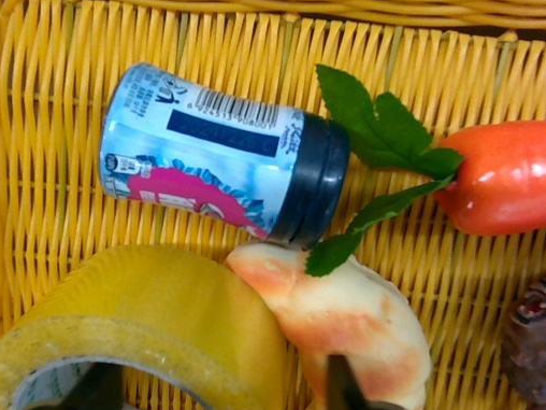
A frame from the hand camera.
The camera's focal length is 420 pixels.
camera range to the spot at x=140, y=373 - 198 mm
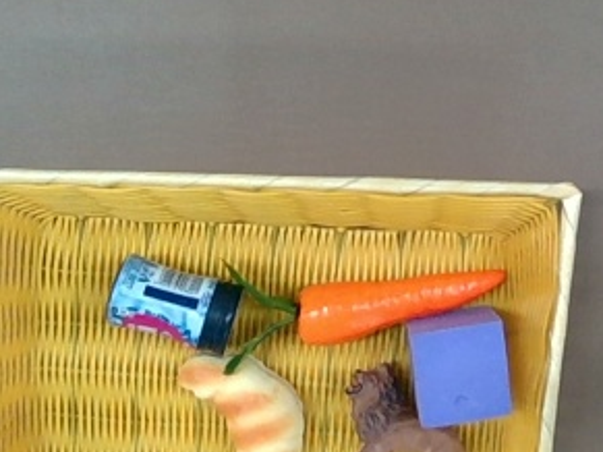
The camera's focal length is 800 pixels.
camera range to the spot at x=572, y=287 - 544 mm
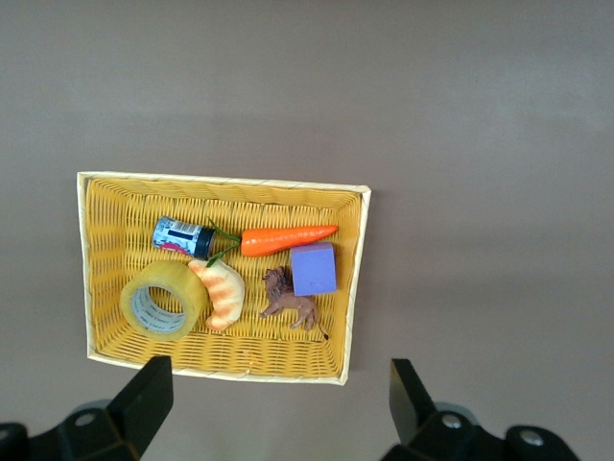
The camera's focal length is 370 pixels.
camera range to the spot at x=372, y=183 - 551 mm
